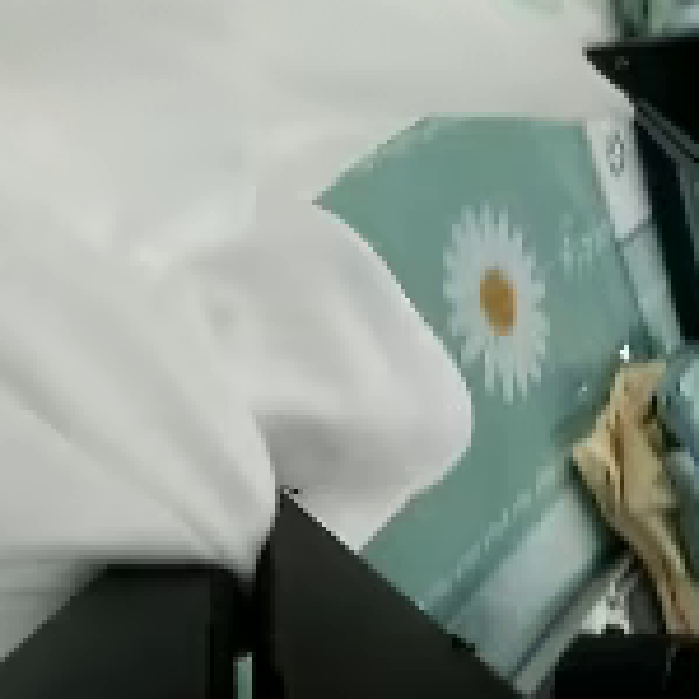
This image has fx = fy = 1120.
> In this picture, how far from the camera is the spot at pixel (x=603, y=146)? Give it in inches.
The depth is 34.2 inches.
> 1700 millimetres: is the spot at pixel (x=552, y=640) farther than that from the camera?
No
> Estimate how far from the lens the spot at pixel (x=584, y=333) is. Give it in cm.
The spot at pixel (x=584, y=333) sits about 80.7 centimetres away.
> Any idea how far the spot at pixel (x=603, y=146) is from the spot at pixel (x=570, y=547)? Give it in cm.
Close to 31.2 centimetres.
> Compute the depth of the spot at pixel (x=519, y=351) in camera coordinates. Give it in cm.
Close to 73.8 centimetres.
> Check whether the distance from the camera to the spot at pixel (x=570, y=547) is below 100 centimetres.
Yes
